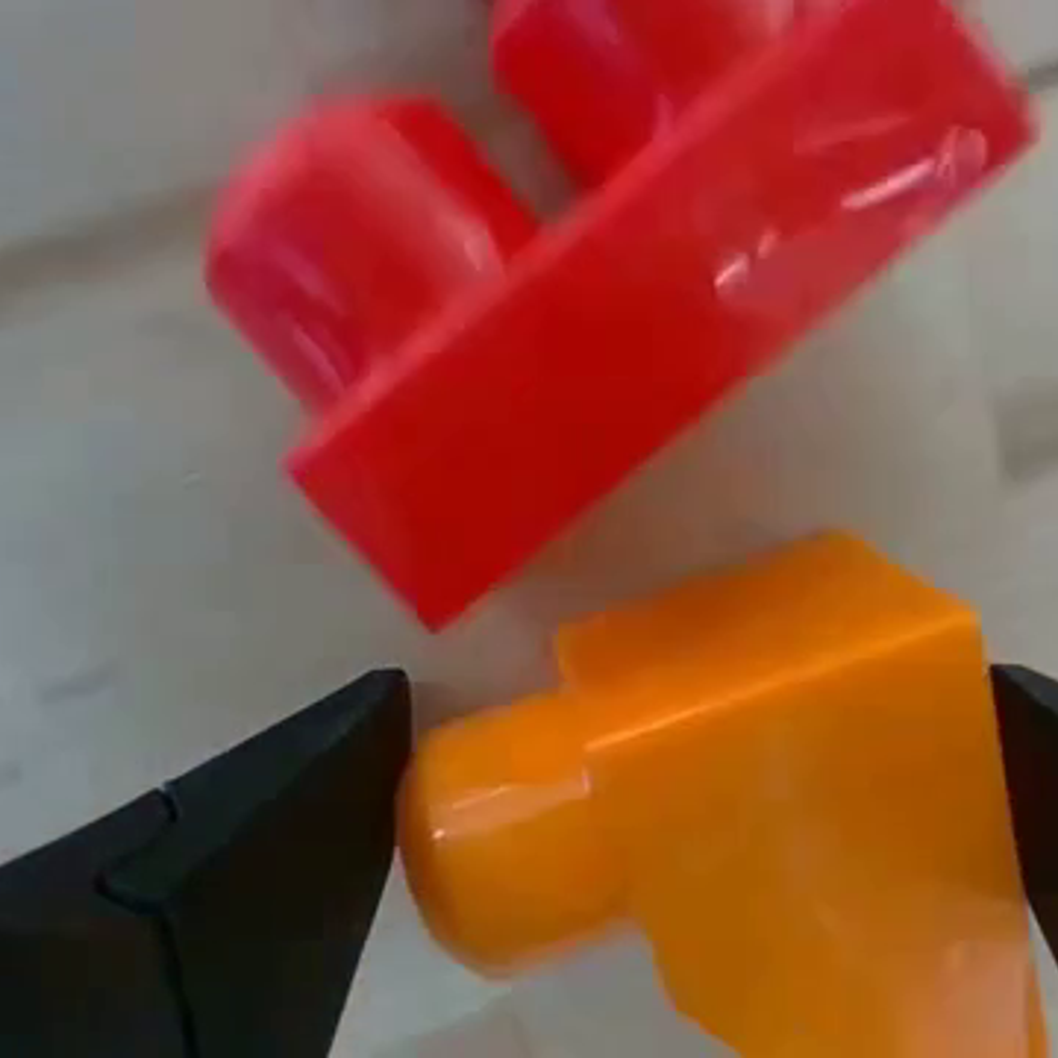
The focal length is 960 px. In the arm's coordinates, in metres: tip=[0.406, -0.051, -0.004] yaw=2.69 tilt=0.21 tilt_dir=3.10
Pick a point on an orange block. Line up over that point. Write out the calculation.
Orange block: pixel (753, 780)
Spot straight below the gripper: (701, 704)
Gap right in the image: about -0.001 m
Gap up in the image: about 0.003 m
Image right, in the arm's axes = (cos(yaw), sin(yaw)) = (cos(2.69), sin(2.69)) = (-0.900, 0.436)
Image up, in the arm's axes = (-sin(yaw), cos(yaw)) = (-0.436, -0.900)
Move = gap right * image right + gap up * image up = -0.001 * (-0.900, 0.436) + 0.003 * (-0.436, -0.900) = (0.000, -0.003) m
Goal = tip + move = (0.406, -0.051) + (0.000, -0.003) = (0.406, -0.054) m
Length of the move = sqrt(0.000^2 + (-0.003)^2) = 0.003 m
Lined up already (within 0.02 m)? 0.003 < 0.02, so yes
